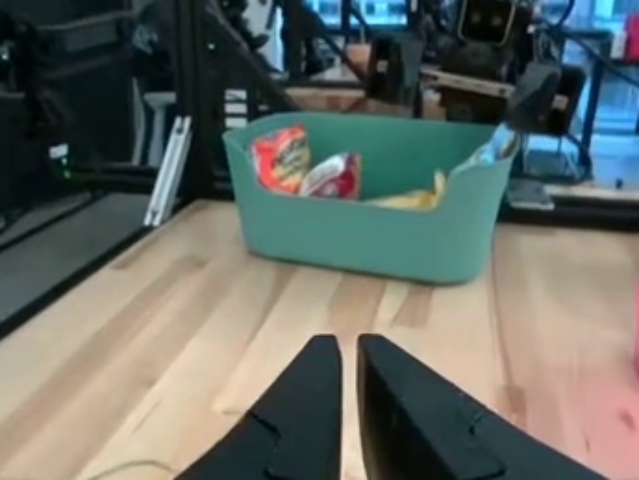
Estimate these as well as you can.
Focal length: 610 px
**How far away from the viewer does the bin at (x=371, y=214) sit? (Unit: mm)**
545 mm.

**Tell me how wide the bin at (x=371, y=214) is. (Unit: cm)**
25.2 cm or so.

